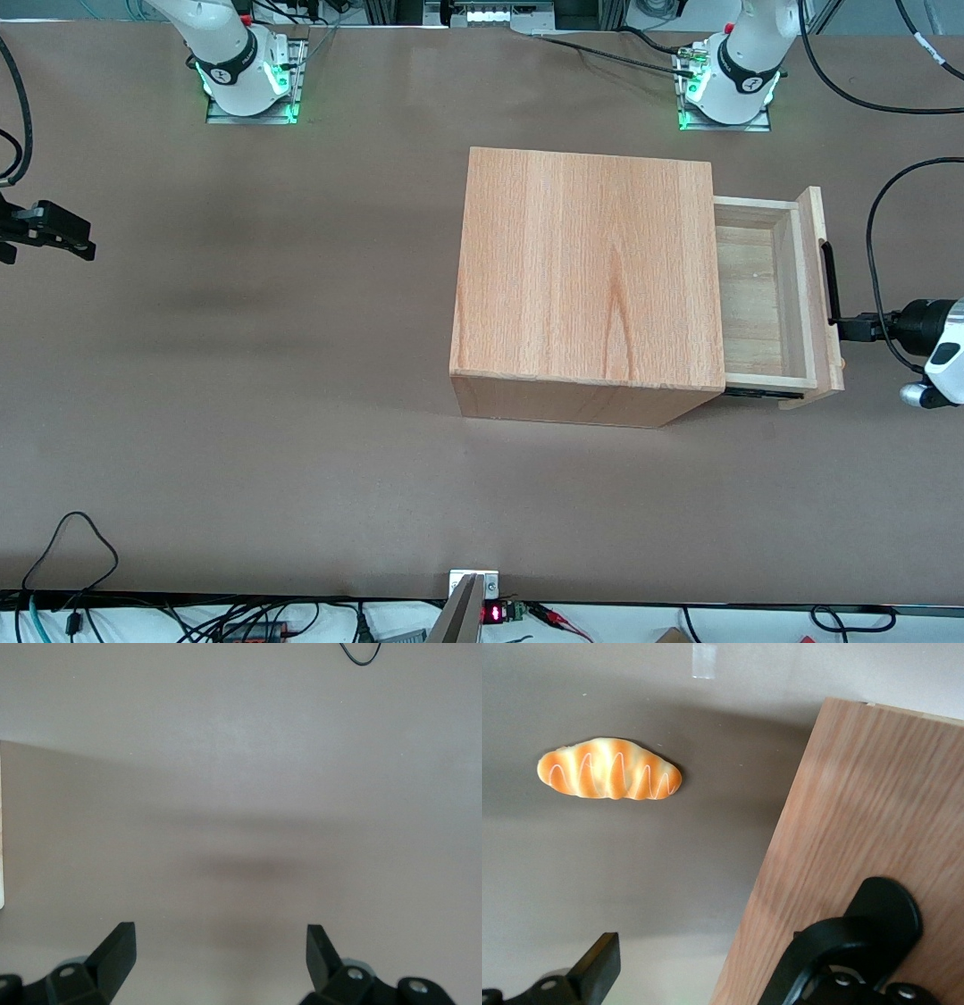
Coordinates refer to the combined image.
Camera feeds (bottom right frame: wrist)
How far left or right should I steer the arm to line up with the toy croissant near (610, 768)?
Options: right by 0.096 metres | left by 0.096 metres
left by 0.096 metres
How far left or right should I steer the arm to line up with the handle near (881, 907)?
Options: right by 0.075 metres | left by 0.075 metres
right by 0.075 metres
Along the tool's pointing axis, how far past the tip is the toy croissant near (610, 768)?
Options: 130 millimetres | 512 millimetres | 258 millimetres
130 millimetres
